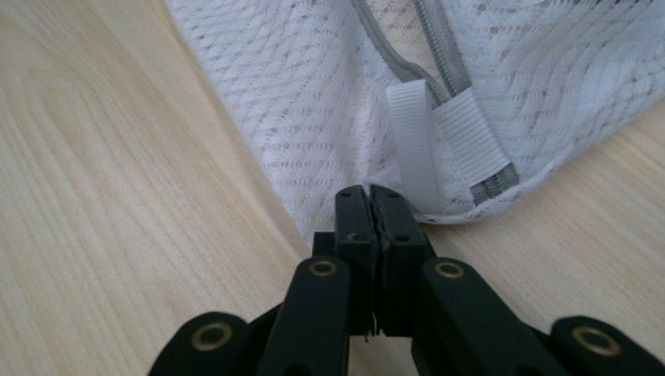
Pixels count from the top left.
Kindly provide the distance between the spot at pixel (137,350) and the spot at pixel (148,253). Use inches.
Approximately 1.2 inches.
Kindly provide the distance between the spot at pixel (65,281) and the spot at pixel (620,238). Use inches.
Approximately 7.3 inches.
Kindly provide the distance between the spot at pixel (370,85) and the spot at pixel (485,238). Use inches.
Approximately 2.5 inches.
Camera distance of the spot at pixel (284,50) in inches?
4.7 inches from the camera.
Find the distance between the spot at pixel (137,350) and the camera. Use inches.
Around 4.3 inches.
How far back from the lens is the spot at pixel (485,238) in inches?
Approximately 4.3 inches.
For this image, determine the depth of the spot at pixel (65,281). Use inches.
Roughly 4.6 inches from the viewpoint.
